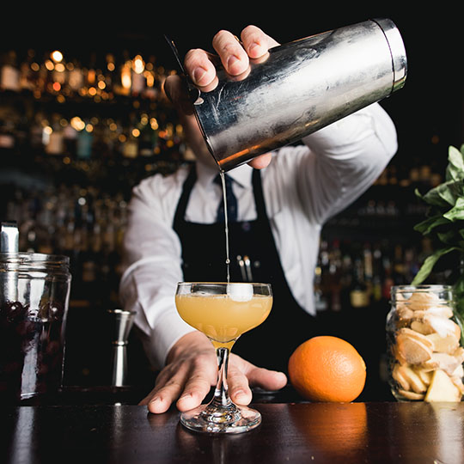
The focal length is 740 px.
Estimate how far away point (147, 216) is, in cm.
120.2
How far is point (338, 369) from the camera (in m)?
0.723
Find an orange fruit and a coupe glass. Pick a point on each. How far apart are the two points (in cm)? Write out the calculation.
Orange fruit: at (327, 369), depth ~ 72.6 cm
Coupe glass: at (223, 332), depth ~ 68.7 cm
Offset in the image plane ~ 11.0 cm
Depth offset = 72.6 - 68.7 = 3.9 cm
Total distance = sqrt(offset in the image plane**2 + depth offset**2) = sqrt(11.0**2 + 3.9**2) = 11.7 cm
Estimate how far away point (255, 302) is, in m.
0.685
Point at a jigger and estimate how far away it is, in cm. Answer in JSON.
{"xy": [120, 344], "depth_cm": 84.5}
